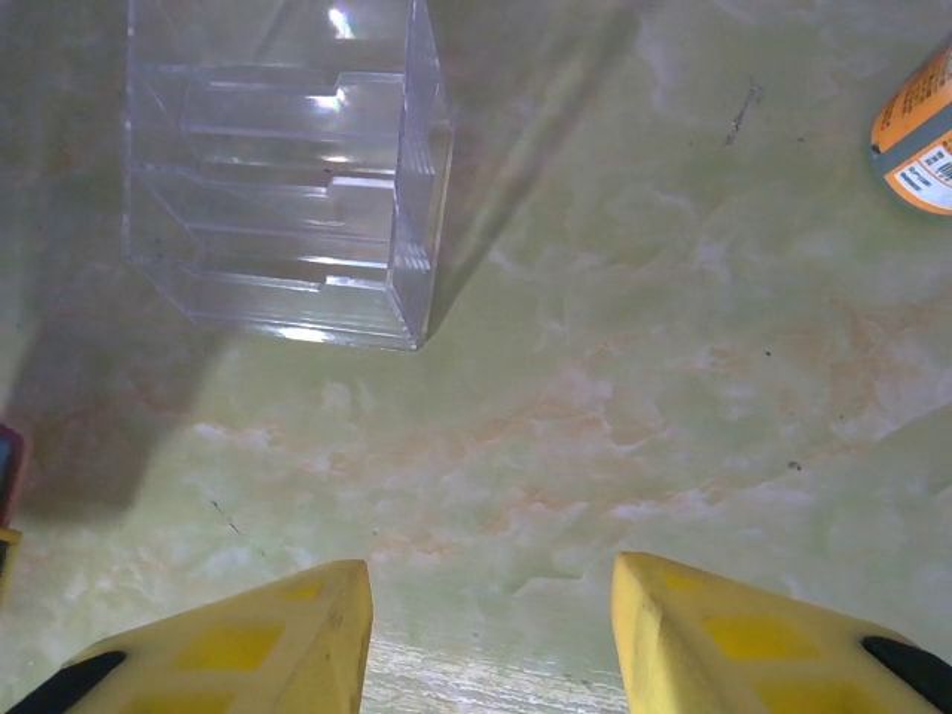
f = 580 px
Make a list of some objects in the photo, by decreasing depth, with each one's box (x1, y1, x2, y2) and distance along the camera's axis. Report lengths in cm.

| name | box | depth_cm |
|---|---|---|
| clear acrylic organizer | [123, 0, 452, 350] | 24.9 |
| orange bottle | [872, 33, 952, 216] | 18.8 |

